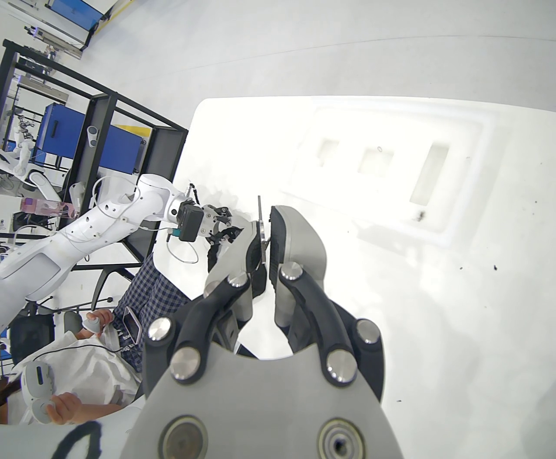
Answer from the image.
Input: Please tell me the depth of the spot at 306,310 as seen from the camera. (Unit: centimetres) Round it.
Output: Roughly 7 cm.
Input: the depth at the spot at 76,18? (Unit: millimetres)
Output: 3185 mm or so.
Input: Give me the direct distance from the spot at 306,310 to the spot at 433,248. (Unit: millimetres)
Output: About 354 mm apart.
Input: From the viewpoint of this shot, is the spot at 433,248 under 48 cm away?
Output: yes
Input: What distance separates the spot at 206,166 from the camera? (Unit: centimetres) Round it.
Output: About 63 cm from the camera.
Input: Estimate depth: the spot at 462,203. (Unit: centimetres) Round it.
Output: It's roughly 28 cm from the lens.
